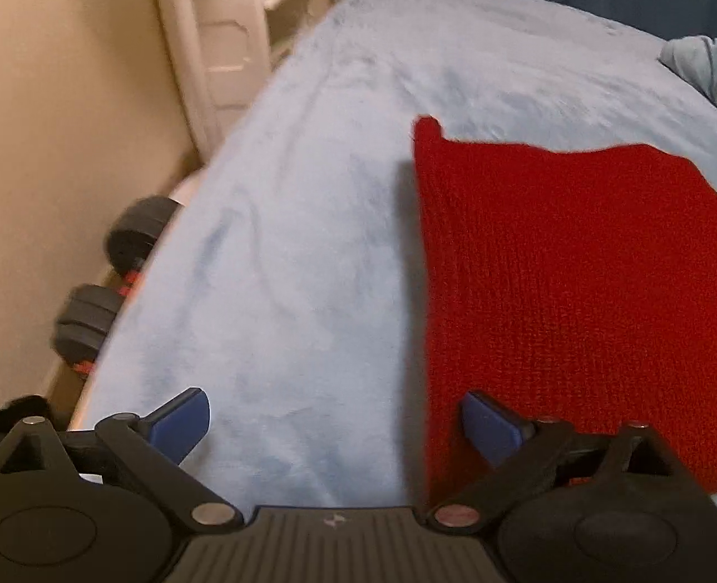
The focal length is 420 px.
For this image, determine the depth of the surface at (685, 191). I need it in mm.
281 millimeters

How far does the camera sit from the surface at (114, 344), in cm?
23.1 centimeters

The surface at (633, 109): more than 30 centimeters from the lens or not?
Yep

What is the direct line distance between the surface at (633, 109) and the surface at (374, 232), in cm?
50.2 centimeters

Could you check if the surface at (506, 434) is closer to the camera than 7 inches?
Yep

